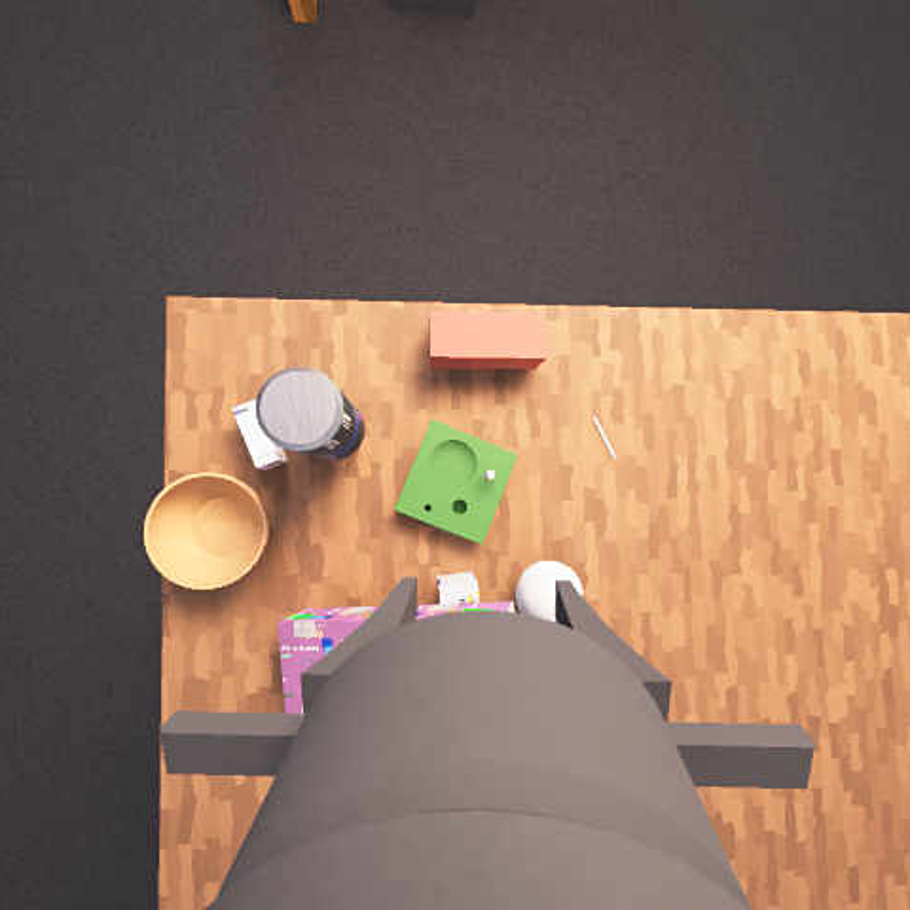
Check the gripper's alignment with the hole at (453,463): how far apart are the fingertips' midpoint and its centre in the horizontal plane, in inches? 2.1
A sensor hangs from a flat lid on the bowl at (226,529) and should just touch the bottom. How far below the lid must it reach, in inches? 1.3
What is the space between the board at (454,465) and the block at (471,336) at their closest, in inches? 1.9
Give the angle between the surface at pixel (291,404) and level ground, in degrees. 0
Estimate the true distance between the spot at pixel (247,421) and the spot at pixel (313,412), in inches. 5.0
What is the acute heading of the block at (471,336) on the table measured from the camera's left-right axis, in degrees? 1
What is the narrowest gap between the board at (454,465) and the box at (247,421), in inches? 4.0
